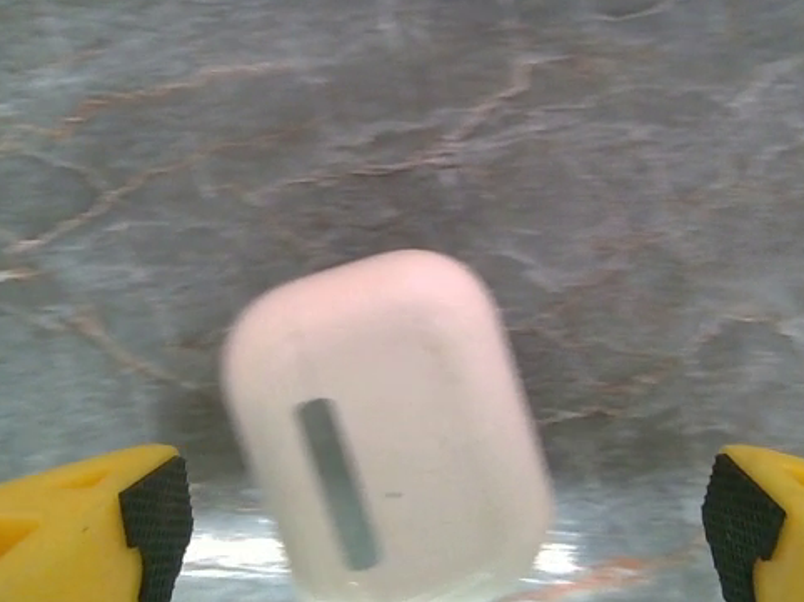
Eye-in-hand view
how do i move the hand so it points straight at the white charging case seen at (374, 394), left/right and up/down
It needs 11 mm left and 7 mm up.
Along the approach axis only, how far from the fingertips to the white charging case?
Close to 9 mm.
